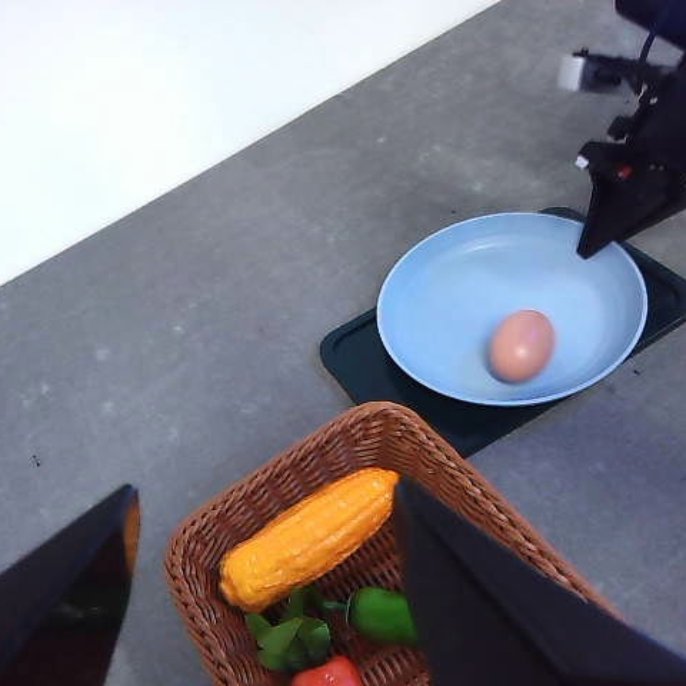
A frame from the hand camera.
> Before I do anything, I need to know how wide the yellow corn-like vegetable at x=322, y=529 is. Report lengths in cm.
I'd put it at 4.5cm.
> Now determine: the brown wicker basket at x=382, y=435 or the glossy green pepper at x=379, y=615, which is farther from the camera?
That would be the brown wicker basket.
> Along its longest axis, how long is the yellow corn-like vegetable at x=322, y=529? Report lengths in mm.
Maybe 137mm.
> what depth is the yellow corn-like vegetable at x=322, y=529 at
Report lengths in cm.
That's 42.0cm.
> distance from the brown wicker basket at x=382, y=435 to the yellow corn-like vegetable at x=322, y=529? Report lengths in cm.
Around 8.3cm.
